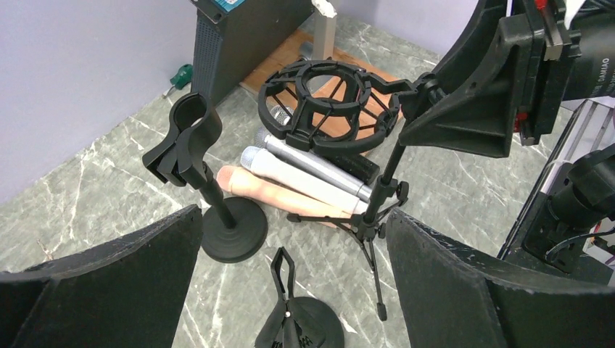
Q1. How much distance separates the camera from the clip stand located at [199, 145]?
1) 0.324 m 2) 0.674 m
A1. 1)

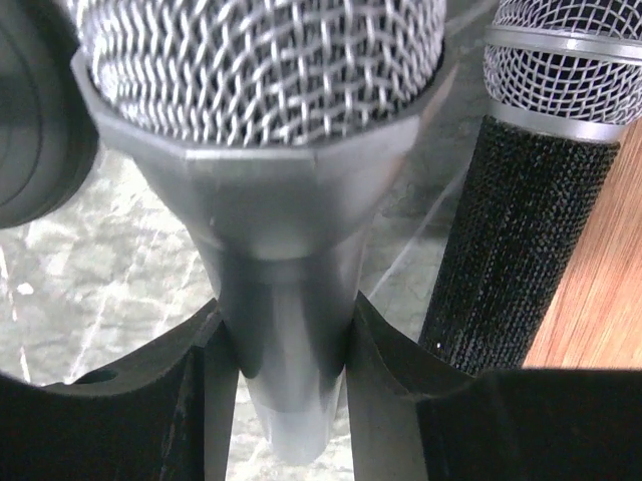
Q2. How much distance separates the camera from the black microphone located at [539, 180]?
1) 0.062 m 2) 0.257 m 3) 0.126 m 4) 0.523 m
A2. 3)

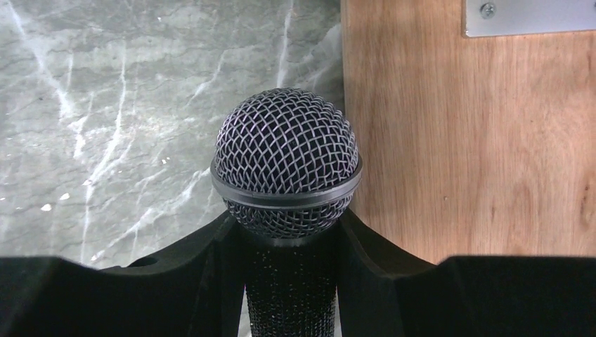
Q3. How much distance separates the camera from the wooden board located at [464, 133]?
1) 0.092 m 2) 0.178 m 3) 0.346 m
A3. 2)

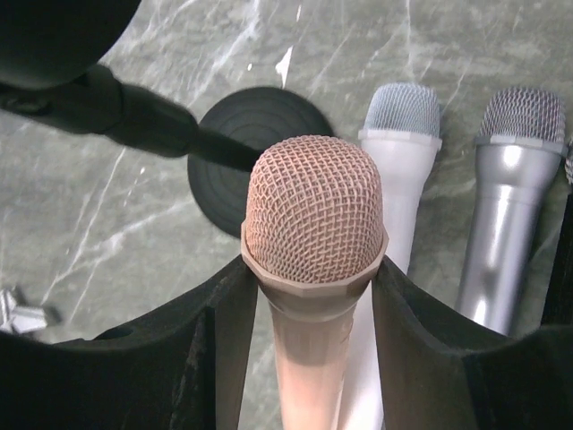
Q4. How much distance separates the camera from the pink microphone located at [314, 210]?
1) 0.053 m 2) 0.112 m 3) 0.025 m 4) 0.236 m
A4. 2)

